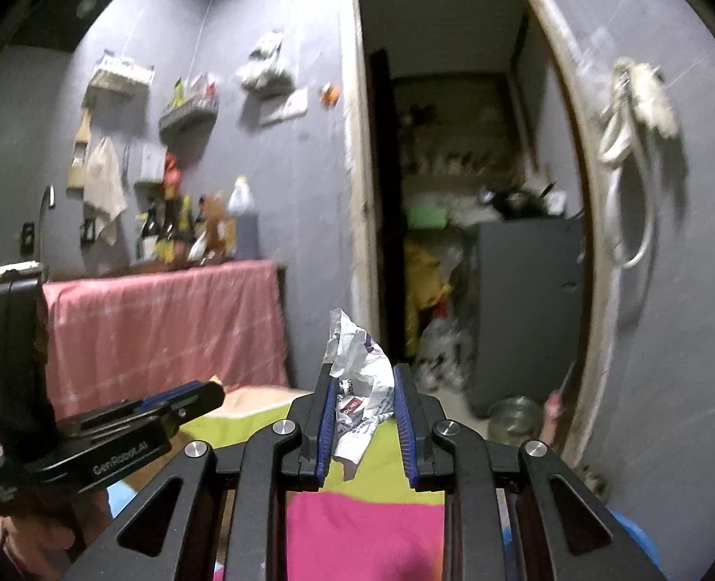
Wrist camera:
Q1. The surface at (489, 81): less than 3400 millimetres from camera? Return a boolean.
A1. true

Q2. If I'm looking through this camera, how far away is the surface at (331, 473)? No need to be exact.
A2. About 297 millimetres from the camera.

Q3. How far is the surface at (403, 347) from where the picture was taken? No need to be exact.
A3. The depth is 1546 millimetres.

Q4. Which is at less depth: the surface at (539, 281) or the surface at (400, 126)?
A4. Going with the surface at (539, 281).

